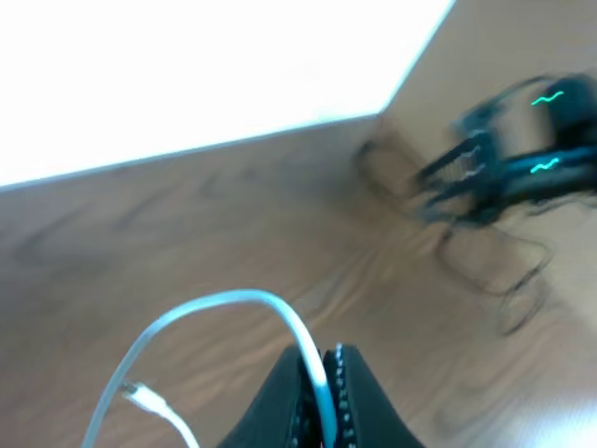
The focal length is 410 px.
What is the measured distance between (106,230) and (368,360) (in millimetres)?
378

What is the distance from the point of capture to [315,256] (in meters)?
0.622

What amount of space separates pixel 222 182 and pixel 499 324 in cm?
53.2

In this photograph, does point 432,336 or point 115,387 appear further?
point 432,336

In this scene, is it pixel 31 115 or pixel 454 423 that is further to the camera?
pixel 454 423

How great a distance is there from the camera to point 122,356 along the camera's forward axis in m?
0.431

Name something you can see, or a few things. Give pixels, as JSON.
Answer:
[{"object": "black cable", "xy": [518, 284]}]

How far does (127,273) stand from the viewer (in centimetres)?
49.2

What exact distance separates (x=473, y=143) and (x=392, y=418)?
0.410 metres

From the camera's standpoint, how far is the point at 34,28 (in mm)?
394

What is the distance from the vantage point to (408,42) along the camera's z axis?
0.834 metres

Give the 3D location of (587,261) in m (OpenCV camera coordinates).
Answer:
(0.583, 0.077, 0.776)

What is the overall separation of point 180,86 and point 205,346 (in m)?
0.342

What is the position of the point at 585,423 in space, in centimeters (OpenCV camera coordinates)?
(46.3, 32.3, 61.9)

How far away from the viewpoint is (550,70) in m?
0.725

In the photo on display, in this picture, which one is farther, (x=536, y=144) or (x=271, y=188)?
(x=536, y=144)

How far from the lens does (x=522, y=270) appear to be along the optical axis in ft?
2.688

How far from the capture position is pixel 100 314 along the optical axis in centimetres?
45.0
